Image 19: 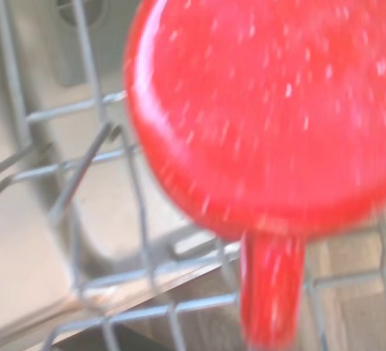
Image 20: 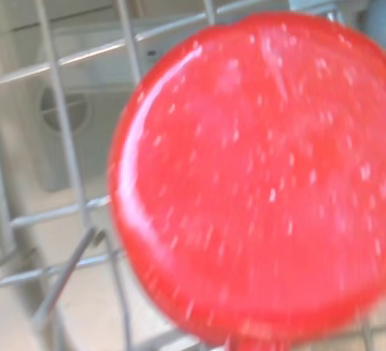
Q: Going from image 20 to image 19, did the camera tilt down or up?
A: down
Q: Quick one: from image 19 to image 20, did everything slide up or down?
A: down
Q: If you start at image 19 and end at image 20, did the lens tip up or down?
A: up
